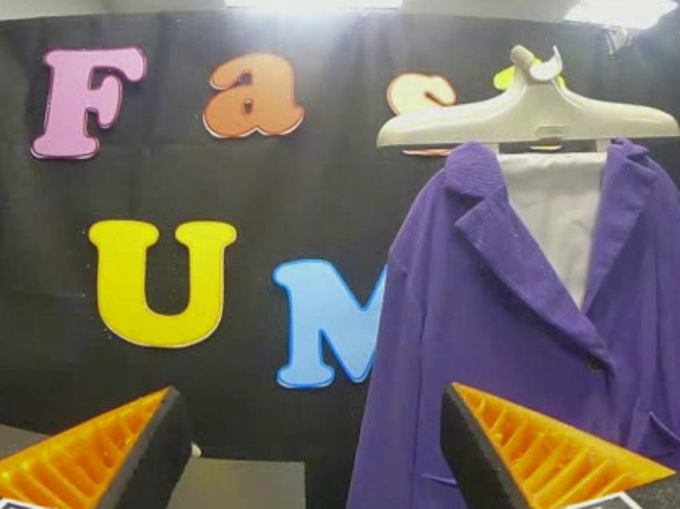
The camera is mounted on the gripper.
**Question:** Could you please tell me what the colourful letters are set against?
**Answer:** A black backdrop

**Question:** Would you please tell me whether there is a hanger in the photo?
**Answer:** Yes, there is a pale hanger at the upper right.

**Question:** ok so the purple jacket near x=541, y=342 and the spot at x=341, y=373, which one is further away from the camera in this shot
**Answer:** spot at x=341, y=373

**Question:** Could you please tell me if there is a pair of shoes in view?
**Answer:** No, there isn't.

